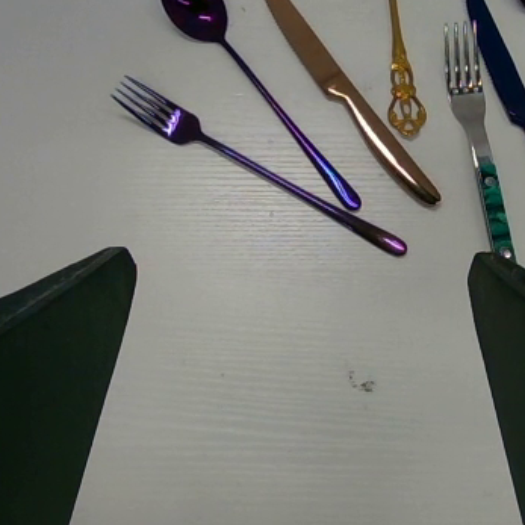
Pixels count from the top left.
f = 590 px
1. Trimming the picture from its left side, which would disappear sooner: the copper knife near x=313, y=53 or the dark blue knife near x=501, y=68?
(a) the copper knife
(b) the dark blue knife
(a)
2. A horizontal scan of the image sees the copper knife near x=313, y=53 before the dark blue knife near x=501, y=68. At which edge, left or right, does the scan finish?
(a) right
(b) left
(a)
